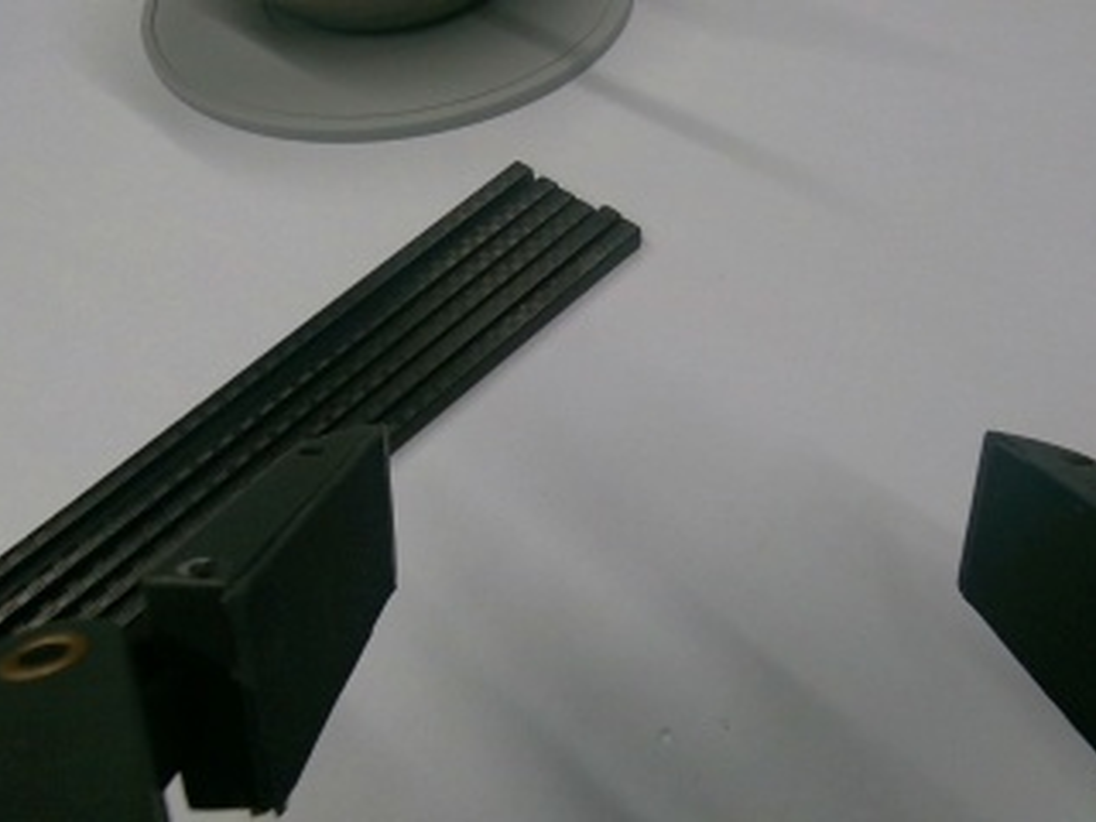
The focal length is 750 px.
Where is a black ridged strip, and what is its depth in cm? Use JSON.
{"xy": [392, 351], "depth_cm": 16.1}
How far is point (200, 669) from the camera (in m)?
0.062
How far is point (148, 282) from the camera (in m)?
0.178
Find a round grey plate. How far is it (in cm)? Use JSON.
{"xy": [296, 80], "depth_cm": 21.6}
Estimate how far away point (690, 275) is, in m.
0.178
